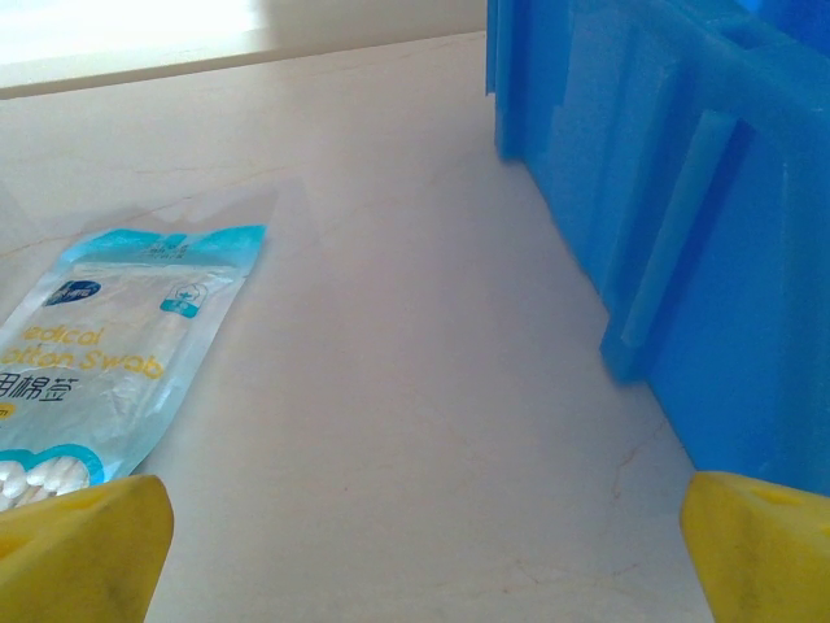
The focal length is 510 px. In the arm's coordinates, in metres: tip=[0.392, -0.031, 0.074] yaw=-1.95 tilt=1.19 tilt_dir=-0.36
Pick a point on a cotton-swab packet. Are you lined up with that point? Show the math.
Cotton-swab packet: pixel (117, 349)
Spot straight below the gripper: (437, 589)
Gap right in the picture ≈ -0.115 m
Gap up in the picture ≈ 0.077 m
Picture right, in the arm's axes = (cos(yaw), sin(yaw)) = (cos(-1.95), sin(-1.95)) = (-0.370, -0.929)
Picture up, in the arm's axes = (-sin(yaw), cos(yaw)) = (0.929, -0.370)
Move = gap right × picture right + gap up × picture up = -0.115 × (-0.370, -0.929) + 0.077 × (0.929, -0.370) = (0.114, 0.078) m
Target = tip + move = (0.392, -0.031) + (0.114, 0.078) = (0.506, 0.047) m
Length of the move = √(0.114² + 0.078²) = 0.138 m
Lined up (within 0.02 m)? 0.138 ≥ 0.02, so no
